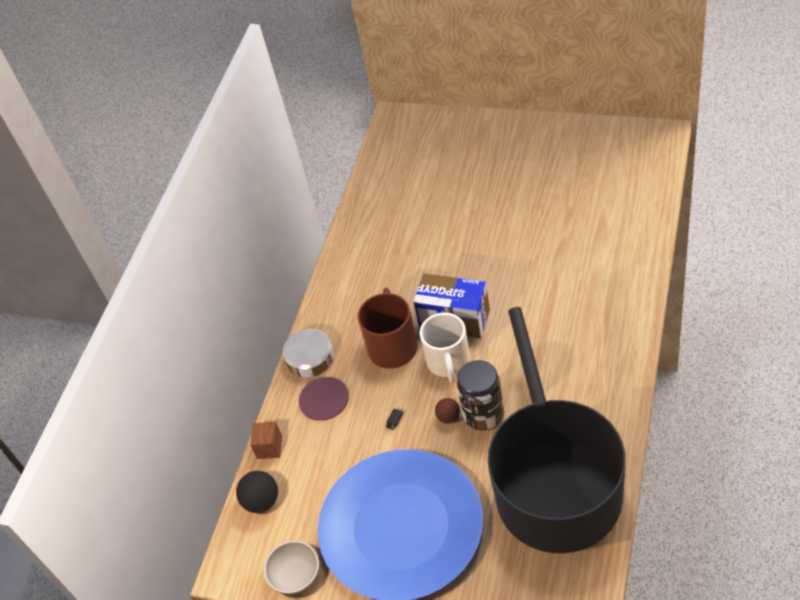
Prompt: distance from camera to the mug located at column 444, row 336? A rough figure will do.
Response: Looks like 1.9 meters.

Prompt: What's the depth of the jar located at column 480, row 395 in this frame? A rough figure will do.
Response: Close to 1.7 meters.

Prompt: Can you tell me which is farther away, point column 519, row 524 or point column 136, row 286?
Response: Point column 136, row 286, by depth.

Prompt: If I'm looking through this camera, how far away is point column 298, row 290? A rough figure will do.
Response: I'd estimate 2.7 meters.

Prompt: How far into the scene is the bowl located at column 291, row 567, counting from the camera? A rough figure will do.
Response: The camera is 1.7 meters from the bowl located at column 291, row 567.

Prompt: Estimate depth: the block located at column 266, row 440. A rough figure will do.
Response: 1.8 meters.

